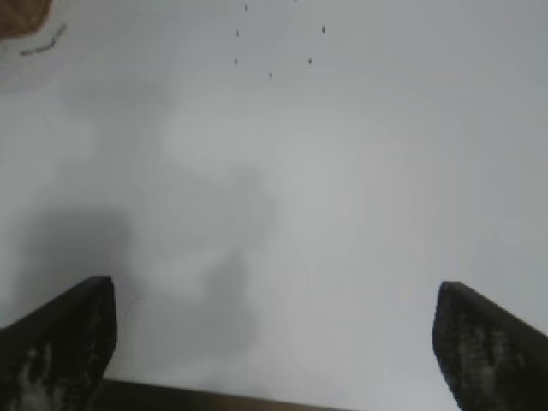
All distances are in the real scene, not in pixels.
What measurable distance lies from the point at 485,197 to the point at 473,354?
327 millimetres

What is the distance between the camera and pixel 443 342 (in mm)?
117

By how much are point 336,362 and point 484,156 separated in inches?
9.59

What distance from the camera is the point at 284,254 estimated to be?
362 millimetres

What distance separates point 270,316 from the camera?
0.34 m

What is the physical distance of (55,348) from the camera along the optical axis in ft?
0.29

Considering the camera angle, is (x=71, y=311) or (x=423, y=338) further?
(x=423, y=338)

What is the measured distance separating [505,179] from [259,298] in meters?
0.25

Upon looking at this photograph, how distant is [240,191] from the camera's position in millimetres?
379

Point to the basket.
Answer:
[21, 16]

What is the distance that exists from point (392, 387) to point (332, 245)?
0.379ft

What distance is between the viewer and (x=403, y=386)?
30.1cm

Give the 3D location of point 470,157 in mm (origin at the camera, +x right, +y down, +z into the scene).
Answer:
(183, -37, 418)

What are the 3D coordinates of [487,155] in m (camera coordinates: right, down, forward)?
(0.200, -0.039, 0.420)

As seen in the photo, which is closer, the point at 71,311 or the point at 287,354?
the point at 71,311

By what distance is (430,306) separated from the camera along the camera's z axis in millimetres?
338

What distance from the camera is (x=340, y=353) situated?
0.31 meters
